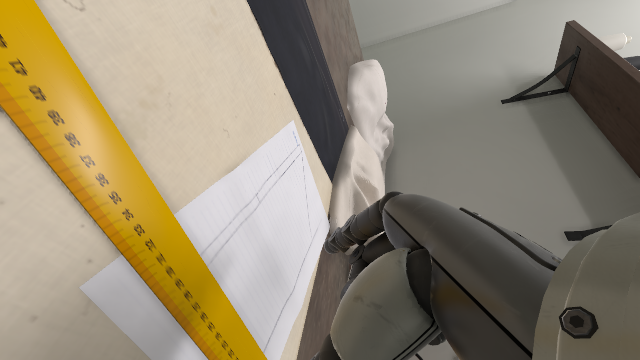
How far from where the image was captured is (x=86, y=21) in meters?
0.13

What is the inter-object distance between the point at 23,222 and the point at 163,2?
0.481 ft

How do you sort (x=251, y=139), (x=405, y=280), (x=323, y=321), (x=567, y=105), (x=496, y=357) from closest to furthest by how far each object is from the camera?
(x=496, y=357) → (x=405, y=280) → (x=251, y=139) → (x=323, y=321) → (x=567, y=105)

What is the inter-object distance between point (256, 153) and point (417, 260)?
0.635 ft

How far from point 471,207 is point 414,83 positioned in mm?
757

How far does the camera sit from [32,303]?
0.326 ft

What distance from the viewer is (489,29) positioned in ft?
4.42

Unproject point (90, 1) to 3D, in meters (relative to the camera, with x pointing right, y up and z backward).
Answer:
(-0.113, 0.088, -0.129)

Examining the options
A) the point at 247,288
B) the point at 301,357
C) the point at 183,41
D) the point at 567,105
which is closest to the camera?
the point at 183,41

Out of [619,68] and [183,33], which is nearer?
[183,33]

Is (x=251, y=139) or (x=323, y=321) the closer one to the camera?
(x=251, y=139)

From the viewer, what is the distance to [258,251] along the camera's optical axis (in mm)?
226

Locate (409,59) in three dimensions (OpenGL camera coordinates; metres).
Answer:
(0.493, 0.664, -1.439)

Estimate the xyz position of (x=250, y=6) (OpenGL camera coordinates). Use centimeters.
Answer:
(-6.9, 17.2, -26.0)

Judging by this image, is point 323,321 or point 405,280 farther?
point 323,321

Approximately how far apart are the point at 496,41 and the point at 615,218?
1.01 m

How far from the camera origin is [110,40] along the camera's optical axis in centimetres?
13.5

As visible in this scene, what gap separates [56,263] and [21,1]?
105 millimetres

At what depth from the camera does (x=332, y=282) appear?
38.1 cm

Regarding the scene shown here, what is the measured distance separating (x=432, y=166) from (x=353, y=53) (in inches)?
17.89

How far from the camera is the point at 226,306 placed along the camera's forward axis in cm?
18.3

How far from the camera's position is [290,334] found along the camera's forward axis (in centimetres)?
26.0

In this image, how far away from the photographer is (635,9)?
3.425 feet
